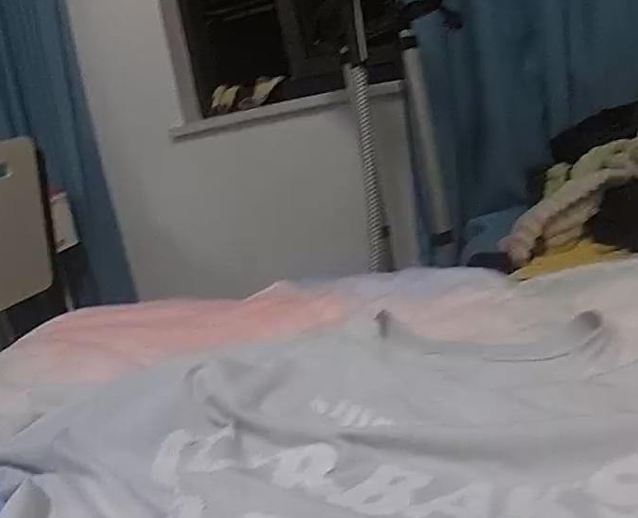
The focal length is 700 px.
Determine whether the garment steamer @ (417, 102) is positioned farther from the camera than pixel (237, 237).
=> No
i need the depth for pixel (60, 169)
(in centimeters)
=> ~198 cm
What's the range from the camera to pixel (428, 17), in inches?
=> ~53 in
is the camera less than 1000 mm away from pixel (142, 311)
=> Yes
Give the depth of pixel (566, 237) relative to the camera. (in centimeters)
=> ~131 cm
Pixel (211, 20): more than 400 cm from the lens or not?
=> No
